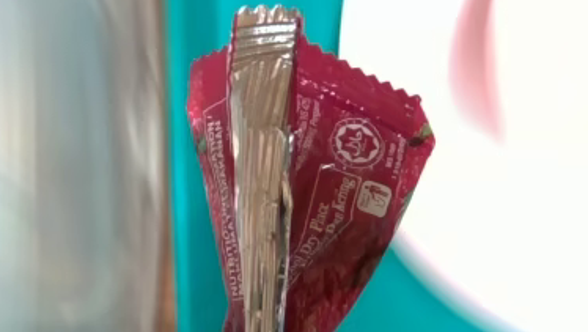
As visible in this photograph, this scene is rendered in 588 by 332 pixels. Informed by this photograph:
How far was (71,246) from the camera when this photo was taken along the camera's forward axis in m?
0.18

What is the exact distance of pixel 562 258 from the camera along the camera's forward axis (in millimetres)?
148

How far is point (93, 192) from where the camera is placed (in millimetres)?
177

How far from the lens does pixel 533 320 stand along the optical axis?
15.1 centimetres

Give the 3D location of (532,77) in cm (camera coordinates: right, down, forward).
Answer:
(6.5, -2.4, 14.6)

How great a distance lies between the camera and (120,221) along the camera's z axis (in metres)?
0.17

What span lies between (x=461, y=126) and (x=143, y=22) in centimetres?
10.7

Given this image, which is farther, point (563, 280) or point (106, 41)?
point (106, 41)

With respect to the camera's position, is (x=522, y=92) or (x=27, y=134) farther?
(x=27, y=134)

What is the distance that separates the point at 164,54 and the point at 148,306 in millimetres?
87

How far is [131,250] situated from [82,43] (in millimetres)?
74

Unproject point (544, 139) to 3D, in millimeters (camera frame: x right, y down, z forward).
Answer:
(69, -7, 147)

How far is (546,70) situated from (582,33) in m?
0.01

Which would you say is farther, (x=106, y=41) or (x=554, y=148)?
(x=106, y=41)

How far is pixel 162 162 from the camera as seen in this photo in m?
0.17

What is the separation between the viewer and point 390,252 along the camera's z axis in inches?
6.28

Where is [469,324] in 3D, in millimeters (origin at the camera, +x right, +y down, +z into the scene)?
(53, 49, 155)

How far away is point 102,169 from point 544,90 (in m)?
0.14

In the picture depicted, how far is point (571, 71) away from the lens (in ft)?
0.48

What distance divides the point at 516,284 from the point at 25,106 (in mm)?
175

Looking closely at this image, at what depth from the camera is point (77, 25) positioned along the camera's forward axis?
0.18 metres
